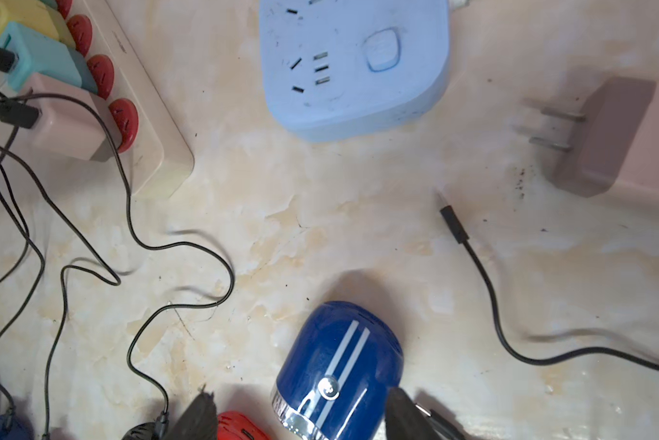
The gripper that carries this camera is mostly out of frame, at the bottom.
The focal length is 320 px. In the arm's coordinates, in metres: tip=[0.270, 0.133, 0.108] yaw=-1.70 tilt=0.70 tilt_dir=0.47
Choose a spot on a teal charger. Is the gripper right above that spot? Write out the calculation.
Teal charger: pixel (44, 57)
Where the gripper would land: (363, 352)
Gap right in the picture ≈ -0.192 m
Gap up in the picture ≈ 0.161 m
Picture right, in the arm's axes = (cos(yaw), sin(yaw)) = (cos(-1.70), sin(-1.70)) = (-0.129, -0.992)
Picture up, in the arm's axes = (-sin(yaw), cos(yaw)) = (0.992, -0.129)
Move = gap right · picture right + gap up · picture up = -0.192 · (-0.129, -0.992) + 0.161 · (0.992, -0.129) = (0.184, 0.170) m
New position = tip + move = (0.270, 0.133) + (0.184, 0.170) = (0.454, 0.303) m
Distance to move = √(0.184² + 0.170²) = 0.251 m
Lined up (within 0.02 m)? 0.251 ≥ 0.02, so no
